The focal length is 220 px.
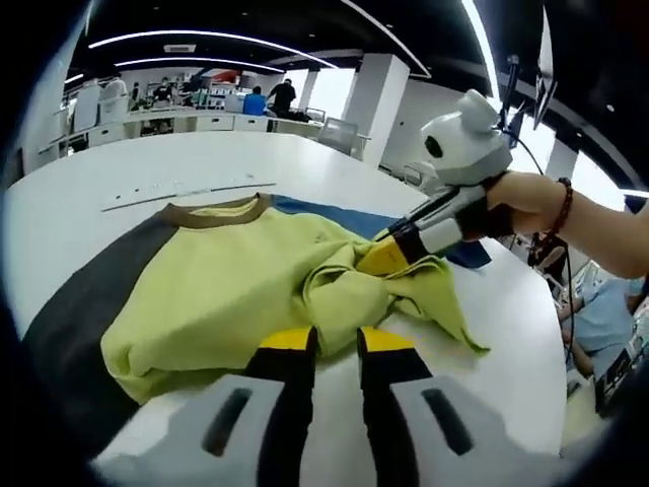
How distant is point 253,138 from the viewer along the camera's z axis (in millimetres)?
661

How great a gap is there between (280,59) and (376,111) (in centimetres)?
391.2

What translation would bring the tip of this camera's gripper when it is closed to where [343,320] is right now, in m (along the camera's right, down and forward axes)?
(0.009, 0.002, 0.006)

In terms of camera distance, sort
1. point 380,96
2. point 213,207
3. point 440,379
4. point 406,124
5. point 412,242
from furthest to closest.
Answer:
point 406,124
point 380,96
point 213,207
point 412,242
point 440,379

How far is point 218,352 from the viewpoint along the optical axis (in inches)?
3.56

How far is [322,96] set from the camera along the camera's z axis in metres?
5.051

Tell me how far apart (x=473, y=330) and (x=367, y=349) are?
154 millimetres

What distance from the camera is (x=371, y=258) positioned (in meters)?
0.184

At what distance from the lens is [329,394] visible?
3.98 inches

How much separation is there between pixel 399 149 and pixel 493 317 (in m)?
5.333

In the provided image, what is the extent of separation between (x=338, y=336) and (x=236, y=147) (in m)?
0.562

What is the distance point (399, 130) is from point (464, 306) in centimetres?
545.8

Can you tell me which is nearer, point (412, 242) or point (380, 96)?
point (412, 242)

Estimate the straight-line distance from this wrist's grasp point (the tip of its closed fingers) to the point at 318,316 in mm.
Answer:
8

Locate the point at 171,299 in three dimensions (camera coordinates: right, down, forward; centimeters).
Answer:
(-11.0, 4.2, 11.0)

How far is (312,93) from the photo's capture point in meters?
5.241

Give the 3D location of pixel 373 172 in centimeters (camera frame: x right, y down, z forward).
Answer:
(12.3, -20.2, 63.3)

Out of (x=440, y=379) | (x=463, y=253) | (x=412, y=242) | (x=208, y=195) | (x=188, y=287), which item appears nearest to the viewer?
(x=440, y=379)

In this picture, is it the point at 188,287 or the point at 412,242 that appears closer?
the point at 188,287

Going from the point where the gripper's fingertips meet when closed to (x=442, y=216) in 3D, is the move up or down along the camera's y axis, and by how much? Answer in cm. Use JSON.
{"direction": "up", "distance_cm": 6.7}

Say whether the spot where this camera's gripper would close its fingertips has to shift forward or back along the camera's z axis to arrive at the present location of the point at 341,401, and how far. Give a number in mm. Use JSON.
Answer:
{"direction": "back", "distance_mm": 26}

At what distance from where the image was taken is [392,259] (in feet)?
0.569

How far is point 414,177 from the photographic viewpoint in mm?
2788

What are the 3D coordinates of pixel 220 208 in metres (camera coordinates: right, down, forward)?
(-0.133, -0.035, 0.225)

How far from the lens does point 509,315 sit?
0.206m

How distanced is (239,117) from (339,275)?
7.515ft

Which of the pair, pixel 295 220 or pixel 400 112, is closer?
pixel 295 220
